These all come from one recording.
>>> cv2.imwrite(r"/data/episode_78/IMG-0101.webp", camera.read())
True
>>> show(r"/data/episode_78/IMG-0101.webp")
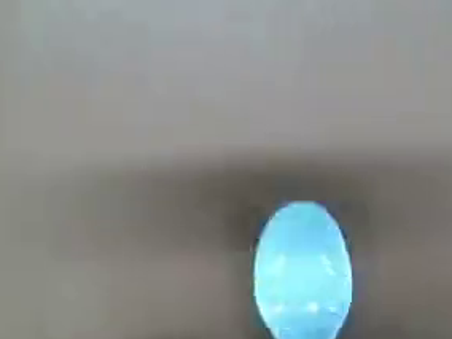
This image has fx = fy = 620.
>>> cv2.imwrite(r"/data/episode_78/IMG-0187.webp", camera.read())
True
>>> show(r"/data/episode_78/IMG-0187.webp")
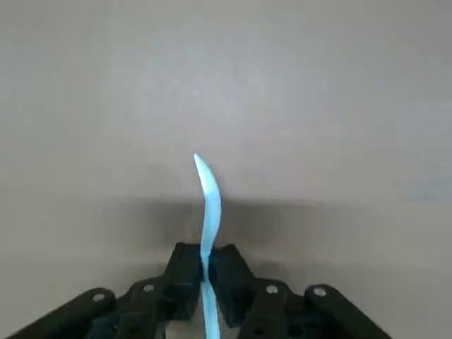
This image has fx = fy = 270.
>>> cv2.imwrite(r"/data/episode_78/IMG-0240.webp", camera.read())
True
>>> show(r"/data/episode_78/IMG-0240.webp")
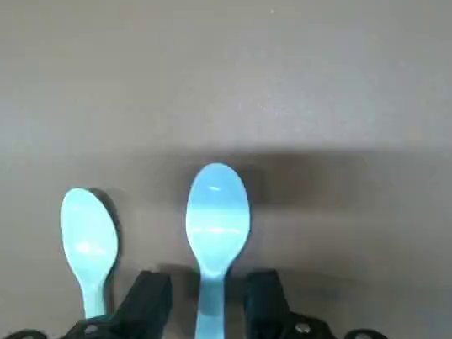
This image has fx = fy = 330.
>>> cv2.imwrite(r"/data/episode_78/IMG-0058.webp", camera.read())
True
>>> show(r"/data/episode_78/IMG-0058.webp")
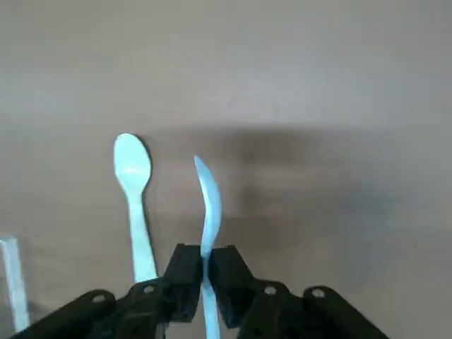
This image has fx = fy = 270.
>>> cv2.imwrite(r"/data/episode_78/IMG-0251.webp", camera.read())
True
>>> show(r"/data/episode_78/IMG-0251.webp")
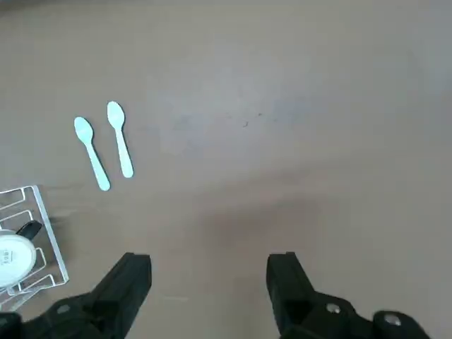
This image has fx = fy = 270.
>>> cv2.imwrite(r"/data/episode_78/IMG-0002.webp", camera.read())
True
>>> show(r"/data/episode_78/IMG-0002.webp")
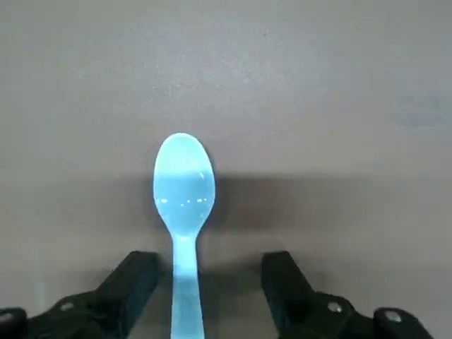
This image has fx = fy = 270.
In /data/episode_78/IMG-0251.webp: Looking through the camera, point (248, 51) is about 53.5 cm away.
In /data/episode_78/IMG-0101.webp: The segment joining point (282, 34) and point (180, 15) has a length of 3.3 cm.
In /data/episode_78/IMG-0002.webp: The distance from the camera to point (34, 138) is 14.6 cm.
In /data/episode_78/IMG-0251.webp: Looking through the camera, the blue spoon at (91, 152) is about 56.6 cm away.
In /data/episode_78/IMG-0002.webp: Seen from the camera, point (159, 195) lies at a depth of 14.1 cm.
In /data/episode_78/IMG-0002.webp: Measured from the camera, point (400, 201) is 14.9 cm away.
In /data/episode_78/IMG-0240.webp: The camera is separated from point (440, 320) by 15.1 cm.
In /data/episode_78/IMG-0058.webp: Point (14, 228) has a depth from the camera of 28.2 cm.
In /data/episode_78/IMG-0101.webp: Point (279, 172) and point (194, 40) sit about 5.0 cm from each other.
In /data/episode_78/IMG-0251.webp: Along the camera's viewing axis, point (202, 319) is 61.5 cm out.
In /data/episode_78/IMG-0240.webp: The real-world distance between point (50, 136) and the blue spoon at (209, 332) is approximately 13.8 cm.
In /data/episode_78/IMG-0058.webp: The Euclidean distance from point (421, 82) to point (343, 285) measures 17.6 cm.
